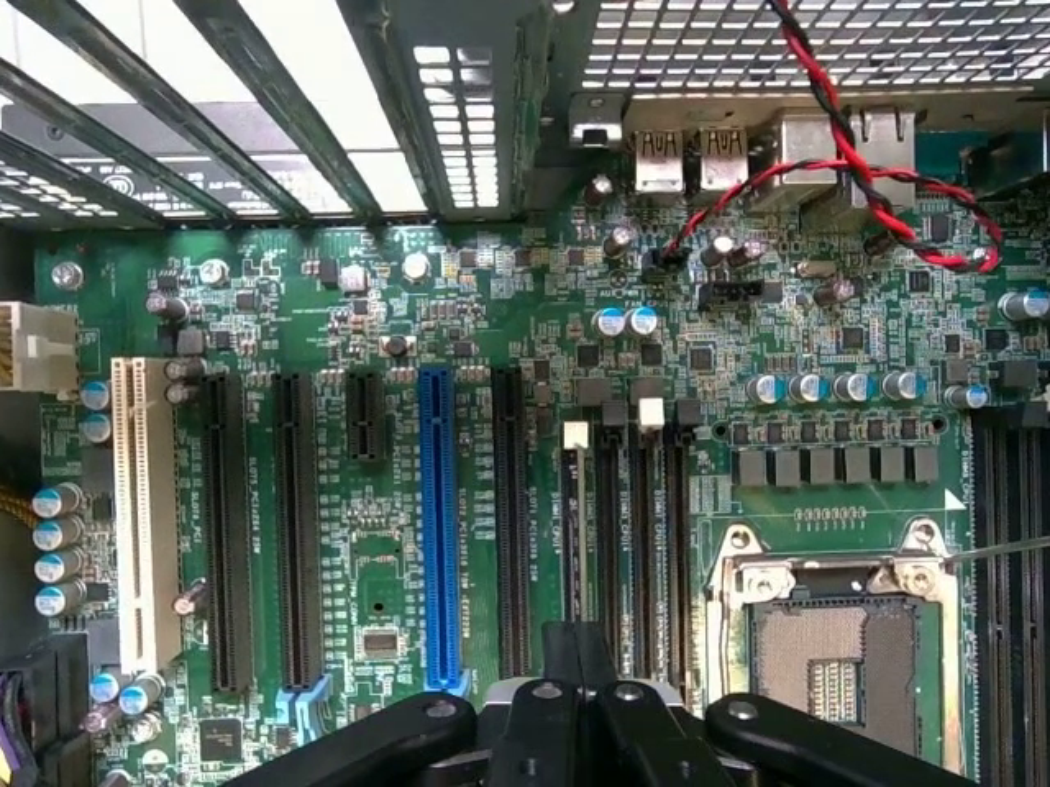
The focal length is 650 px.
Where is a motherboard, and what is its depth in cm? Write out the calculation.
Position in the image: (348, 454)
Endpoints: (41, 493), (974, 478)
Apparent size = √((974 - 41)² + (493 - 478)²) = 933 px
Physical size ≈ 27.2 cm
Distance from the camera = focal length · physical size / apparent size = 650 · 27.2 / 933 = 18.9 cm
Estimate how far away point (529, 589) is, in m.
0.191
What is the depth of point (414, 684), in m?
0.191
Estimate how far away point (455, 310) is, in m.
0.190
